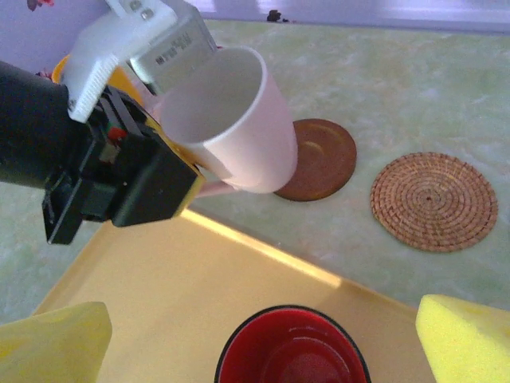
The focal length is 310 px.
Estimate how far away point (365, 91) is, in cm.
39.1
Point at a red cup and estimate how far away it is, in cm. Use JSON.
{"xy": [288, 343], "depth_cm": 24.9}
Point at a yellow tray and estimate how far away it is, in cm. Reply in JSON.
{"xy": [178, 281], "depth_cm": 31.4}
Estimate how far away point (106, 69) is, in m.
0.14
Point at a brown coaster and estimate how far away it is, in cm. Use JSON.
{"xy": [431, 199], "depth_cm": 29.2}
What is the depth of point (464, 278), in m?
0.25
